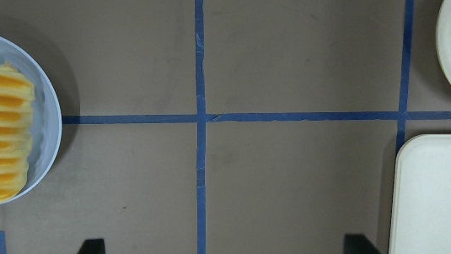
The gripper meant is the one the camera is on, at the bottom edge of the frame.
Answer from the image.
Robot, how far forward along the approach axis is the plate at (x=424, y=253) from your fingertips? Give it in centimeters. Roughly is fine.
31 centimeters
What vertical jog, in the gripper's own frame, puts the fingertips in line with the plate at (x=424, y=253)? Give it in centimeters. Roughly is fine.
16 centimeters down
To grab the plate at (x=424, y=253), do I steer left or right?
right
